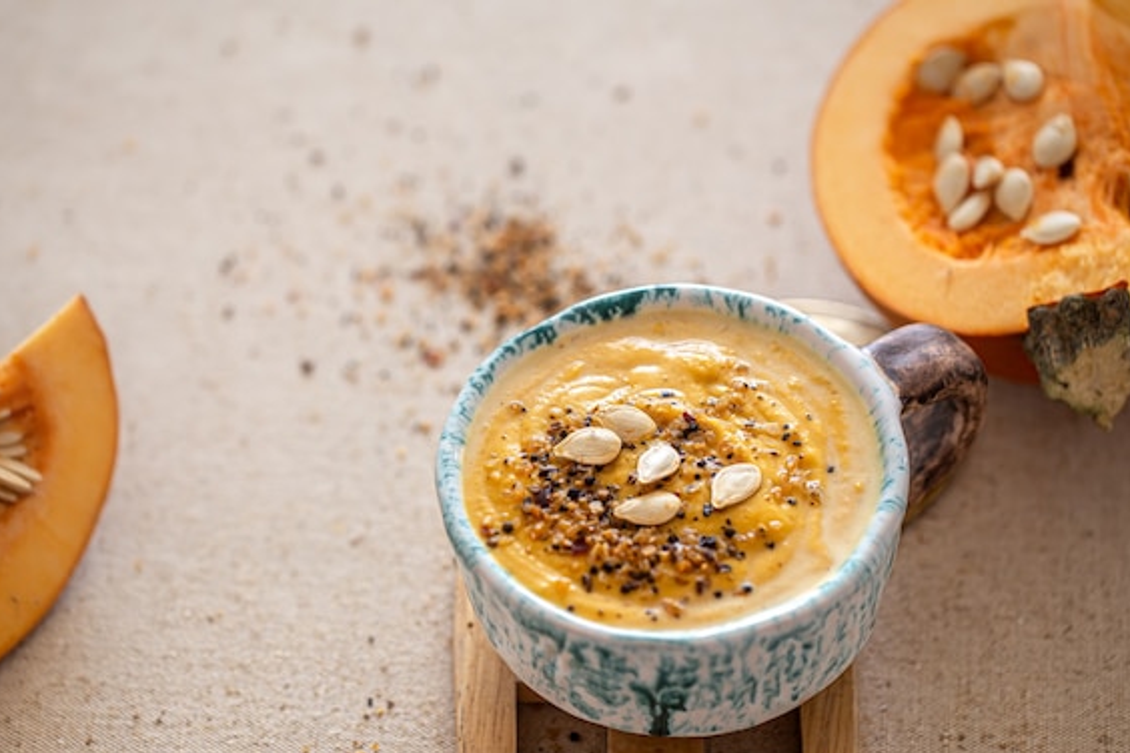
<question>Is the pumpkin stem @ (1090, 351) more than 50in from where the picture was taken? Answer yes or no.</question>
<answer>No.</answer>
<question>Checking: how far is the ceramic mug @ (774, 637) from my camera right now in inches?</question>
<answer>19.4in.</answer>
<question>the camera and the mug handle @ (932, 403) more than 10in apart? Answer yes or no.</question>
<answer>Yes.</answer>
